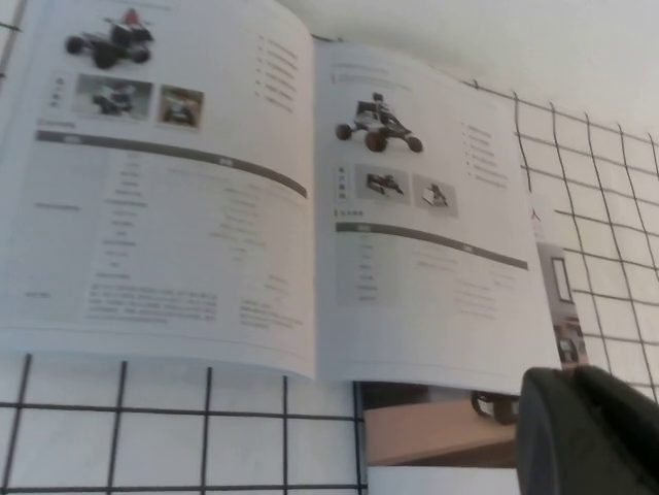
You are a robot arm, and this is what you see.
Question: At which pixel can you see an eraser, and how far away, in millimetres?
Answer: No eraser in this image.

Question: Estimate depth: the page at (x=422, y=268). (in millimetres)
Answer: 451 millimetres.

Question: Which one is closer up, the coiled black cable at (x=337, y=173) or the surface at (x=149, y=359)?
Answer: Not found.

